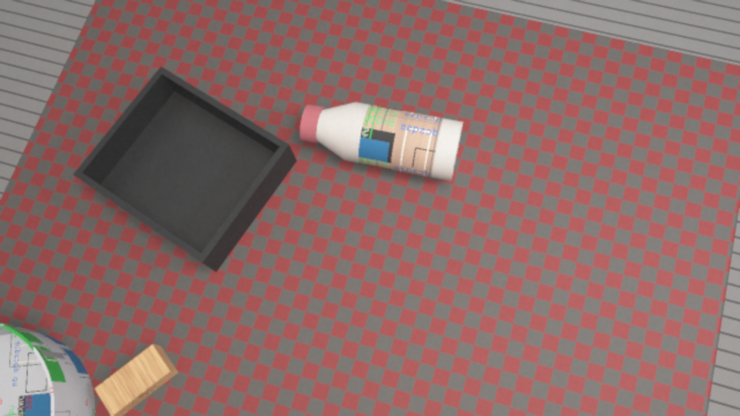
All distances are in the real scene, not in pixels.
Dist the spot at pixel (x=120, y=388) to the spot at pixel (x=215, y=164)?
18.8 cm
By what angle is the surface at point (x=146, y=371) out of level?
0°
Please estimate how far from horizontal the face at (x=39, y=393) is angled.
0°
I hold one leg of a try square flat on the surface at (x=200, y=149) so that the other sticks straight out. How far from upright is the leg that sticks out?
0°
